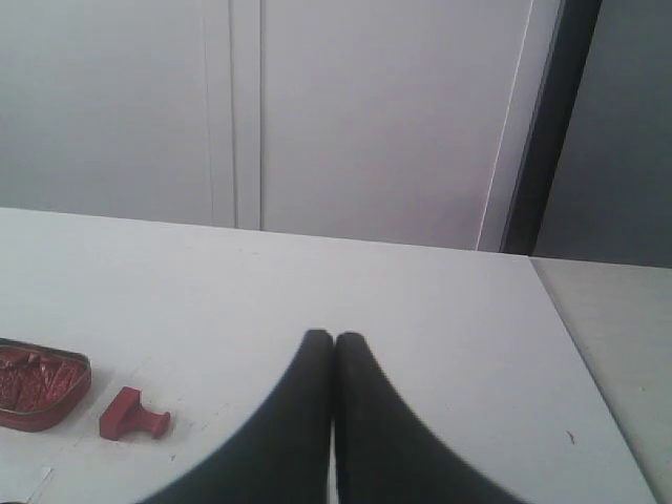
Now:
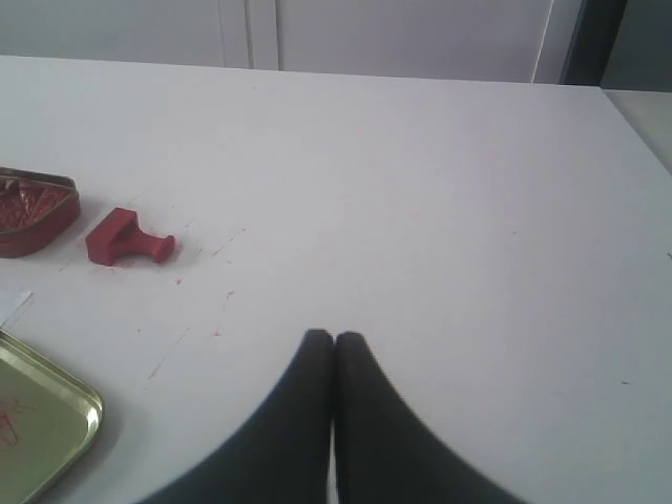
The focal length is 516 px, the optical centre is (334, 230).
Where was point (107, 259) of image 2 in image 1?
[115, 436]
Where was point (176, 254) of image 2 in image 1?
[171, 429]
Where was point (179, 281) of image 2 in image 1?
[173, 457]
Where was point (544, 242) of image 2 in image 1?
[473, 418]
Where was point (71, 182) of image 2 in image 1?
[86, 358]
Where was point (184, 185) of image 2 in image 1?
[179, 355]
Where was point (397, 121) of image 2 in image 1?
[360, 289]
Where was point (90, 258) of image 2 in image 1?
[101, 435]
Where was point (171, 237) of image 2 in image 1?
[168, 414]
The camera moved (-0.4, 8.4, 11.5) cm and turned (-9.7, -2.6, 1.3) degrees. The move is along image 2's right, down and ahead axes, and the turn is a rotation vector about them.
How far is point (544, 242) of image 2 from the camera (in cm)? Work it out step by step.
Match in image 1: (473, 418)
Lens distortion: small
Corrected for the turn = (473, 418) rotated by (9.7, 2.6, -1.3) degrees = (495, 322)
Parallax in y = 322 - 242 = 80 px
Pixels from centre = 322 - 230 = 92 px
Depth = (focal length * move down - pixels from centre * move ahead) / parallax = (516 * 8.4 - 92 * 11.5) / 80 = (4334.4 - 1058) / 80 = 3276.4 / 80 = 41.0 cm
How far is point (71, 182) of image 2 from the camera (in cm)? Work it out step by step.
Match in image 1: (86, 358)
Lens distortion: small
Corrected for the turn = (86, 358) rotated by (9.7, 2.6, -1.3) degrees = (122, 272)
Parallax in y = 272 - 182 = 90 px
Pixels from centre = 272 - 230 = 42 px
Depth = (focal length * move down - pixels from centre * move ahead) / parallax = (516 * 8.4 - 42 * 11.5) / 90 = (4334.4 - 483) / 90 = 3851.4 / 90 = 42.8 cm
